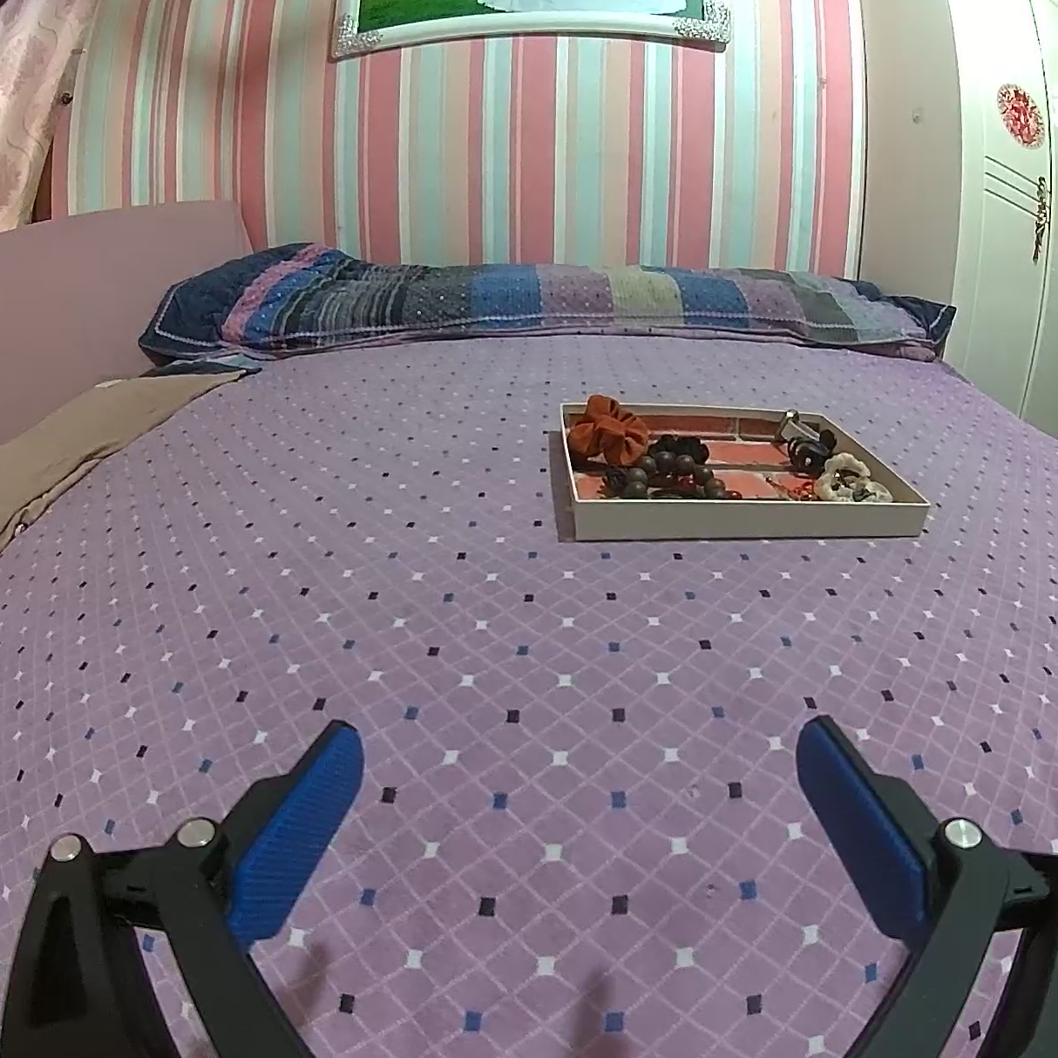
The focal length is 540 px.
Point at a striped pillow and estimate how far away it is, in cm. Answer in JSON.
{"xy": [541, 297], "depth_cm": 112.6}
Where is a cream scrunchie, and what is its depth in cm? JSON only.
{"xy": [852, 480], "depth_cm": 46.5}
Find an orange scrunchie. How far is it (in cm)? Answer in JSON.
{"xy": [608, 426], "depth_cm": 48.9}
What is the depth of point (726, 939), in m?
0.17
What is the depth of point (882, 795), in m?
0.07
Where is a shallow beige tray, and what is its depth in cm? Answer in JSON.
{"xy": [750, 519], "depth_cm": 41.3}
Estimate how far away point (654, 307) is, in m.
1.14
